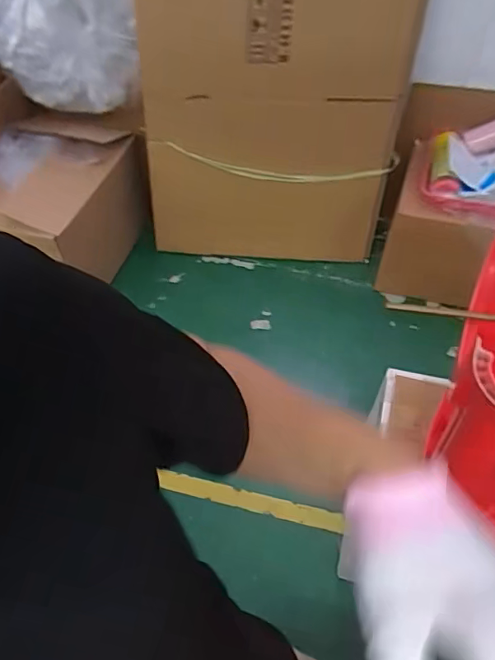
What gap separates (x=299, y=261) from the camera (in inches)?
62.64

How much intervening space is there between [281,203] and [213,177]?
21.6cm

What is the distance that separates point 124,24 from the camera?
135.4cm

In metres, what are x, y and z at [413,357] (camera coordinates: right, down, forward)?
(0.456, 0.083, 1.397)

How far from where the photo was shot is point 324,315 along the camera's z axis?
1520 mm

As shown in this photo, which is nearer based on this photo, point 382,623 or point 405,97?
point 382,623

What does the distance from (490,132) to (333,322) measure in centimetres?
62.9

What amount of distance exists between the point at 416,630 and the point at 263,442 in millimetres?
146

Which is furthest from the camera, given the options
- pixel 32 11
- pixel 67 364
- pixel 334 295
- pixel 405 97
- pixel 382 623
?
pixel 334 295

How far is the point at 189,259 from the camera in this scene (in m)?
1.627

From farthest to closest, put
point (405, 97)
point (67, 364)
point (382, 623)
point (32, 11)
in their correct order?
1. point (405, 97)
2. point (32, 11)
3. point (67, 364)
4. point (382, 623)

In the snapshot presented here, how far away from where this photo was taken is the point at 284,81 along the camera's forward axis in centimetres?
135.6

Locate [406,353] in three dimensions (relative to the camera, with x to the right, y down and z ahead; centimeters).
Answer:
(43.8, 7.2, 140.6)

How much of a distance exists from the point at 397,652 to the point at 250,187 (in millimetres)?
1405

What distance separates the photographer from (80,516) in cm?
26.7

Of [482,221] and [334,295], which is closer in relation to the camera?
[482,221]

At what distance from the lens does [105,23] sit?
1.350 m

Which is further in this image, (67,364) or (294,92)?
(294,92)

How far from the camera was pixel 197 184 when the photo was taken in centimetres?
151.4

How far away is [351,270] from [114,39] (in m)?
0.918

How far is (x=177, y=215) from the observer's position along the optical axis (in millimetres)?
1585

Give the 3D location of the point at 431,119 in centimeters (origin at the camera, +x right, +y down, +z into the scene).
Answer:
(50.0, -57.1, 146.4)

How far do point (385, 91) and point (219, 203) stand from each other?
0.530m
